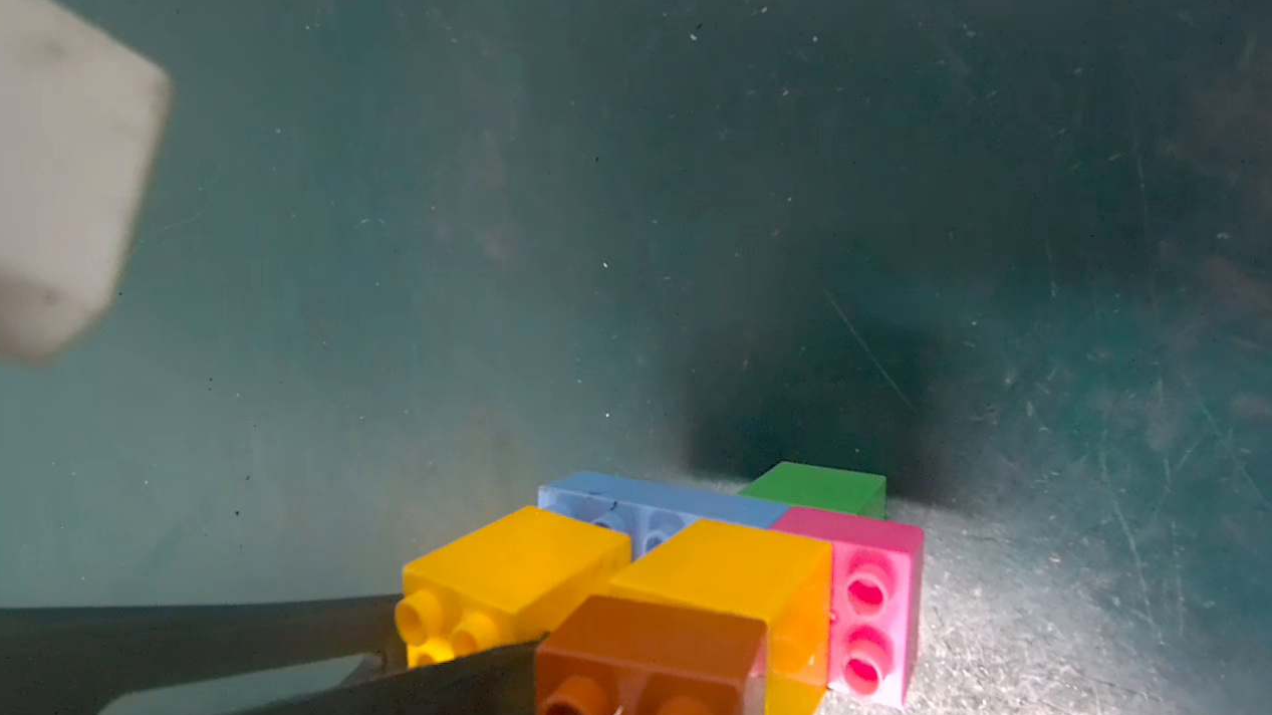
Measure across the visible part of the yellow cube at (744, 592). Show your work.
Real size ≈ 3.7 cm
Edge pixels: (681, 532), (828, 671)
Apparent size = √((828 − 681)² + (671 − 532)²) = 202 px
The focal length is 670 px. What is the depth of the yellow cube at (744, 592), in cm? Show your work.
Distance from the camera = focal length × real size / apparent size = 670 × 3.7 / 202 = 12.3 cm
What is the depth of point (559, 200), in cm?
23.2
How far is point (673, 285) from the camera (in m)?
0.22
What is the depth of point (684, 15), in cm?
20.6
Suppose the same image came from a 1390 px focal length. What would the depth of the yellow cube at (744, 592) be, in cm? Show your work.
Distance from the camera = focal length × real size / apparent size = 1390 × 3.7 / 202 = 25.5 cm
